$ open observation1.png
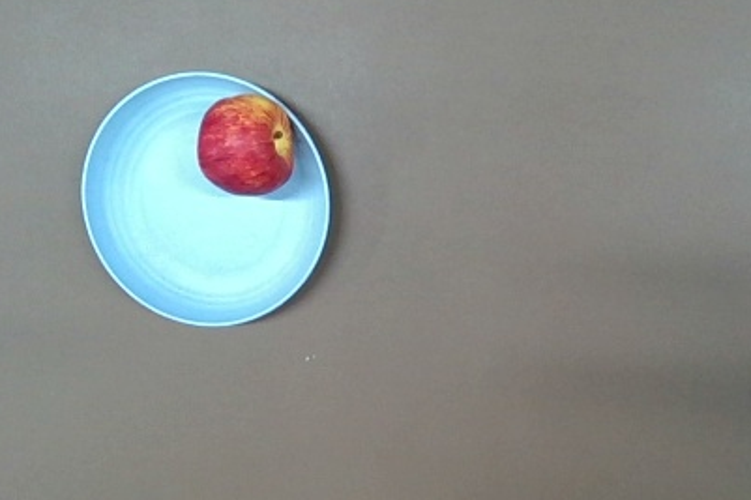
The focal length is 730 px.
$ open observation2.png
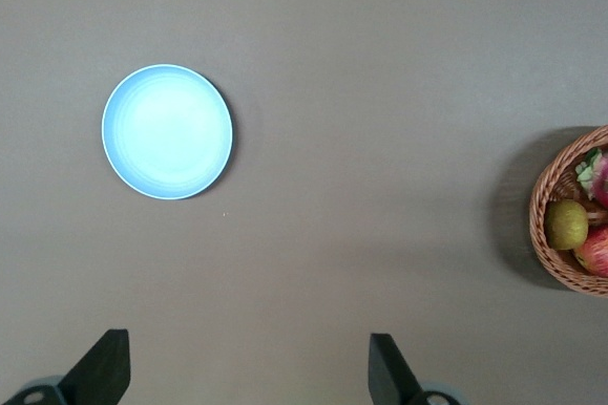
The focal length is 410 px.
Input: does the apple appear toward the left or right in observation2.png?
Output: right
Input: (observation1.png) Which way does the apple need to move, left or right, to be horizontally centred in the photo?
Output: right
